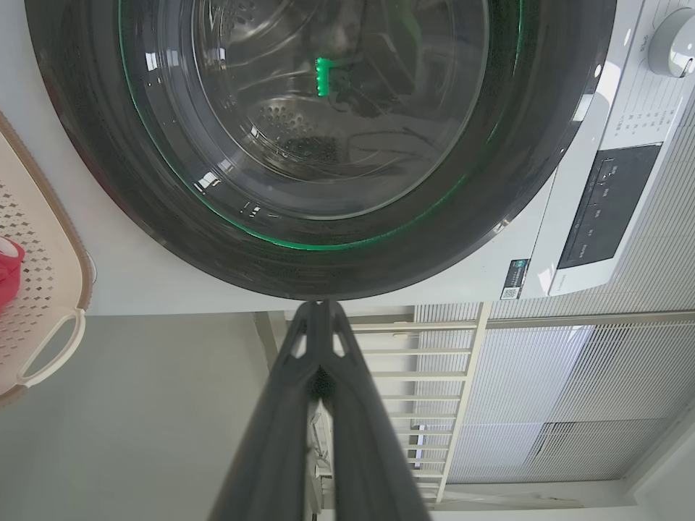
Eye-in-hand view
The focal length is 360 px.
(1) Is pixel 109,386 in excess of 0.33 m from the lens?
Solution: yes
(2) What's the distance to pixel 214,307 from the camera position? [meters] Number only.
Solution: 0.468
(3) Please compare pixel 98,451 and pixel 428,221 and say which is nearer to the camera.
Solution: pixel 428,221
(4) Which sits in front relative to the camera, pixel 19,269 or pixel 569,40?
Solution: pixel 569,40
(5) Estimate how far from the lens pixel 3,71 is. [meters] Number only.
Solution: 0.288
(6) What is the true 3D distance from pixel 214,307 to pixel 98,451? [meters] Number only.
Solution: 0.382
